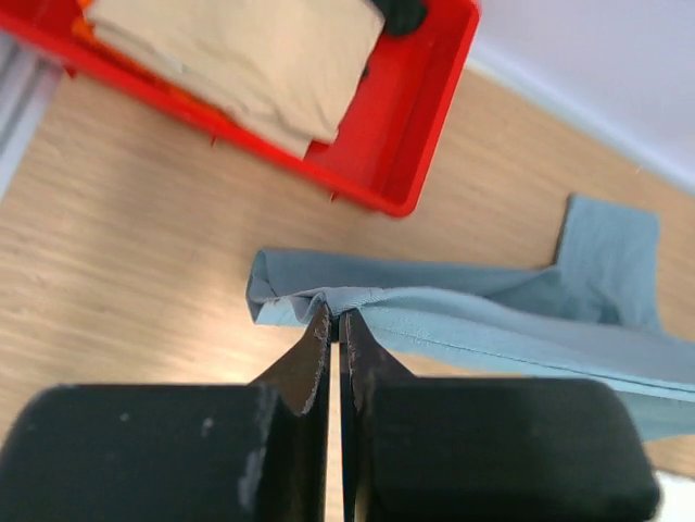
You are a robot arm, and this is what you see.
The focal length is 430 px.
Say whether the spot at pixel (552, 17) sits closer to the lens than the spot at pixel (124, 95) does. -> nope
What is the distance between the camera and the spot at pixel (351, 222)? -> The distance between the lens and the spot at pixel (351, 222) is 0.512 meters.
How far is the tan t-shirt at (251, 56) from me, looking through this camera? -> Seen from the camera, the tan t-shirt at (251, 56) lies at a depth of 0.442 meters.
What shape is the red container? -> It looks rectangular with rounded corners.
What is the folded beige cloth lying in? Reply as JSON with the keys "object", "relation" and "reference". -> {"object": "folded beige cloth", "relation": "in", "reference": "red bin"}
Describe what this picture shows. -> A dark two-fingered gripper is at a blue cloth garment on a wood-look surface, near a red bin with folded fabric in it.
What distance is there between the spot at pixel (241, 315) and the tan t-shirt at (251, 56)? -> The straight-line distance between the spot at pixel (241, 315) and the tan t-shirt at (251, 56) is 0.274 meters.
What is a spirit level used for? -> A spirit level is used to check whether a surface is perfectly horizontal or vertical.
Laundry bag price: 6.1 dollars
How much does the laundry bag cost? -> The laundry bag costs 6.1 dollars.
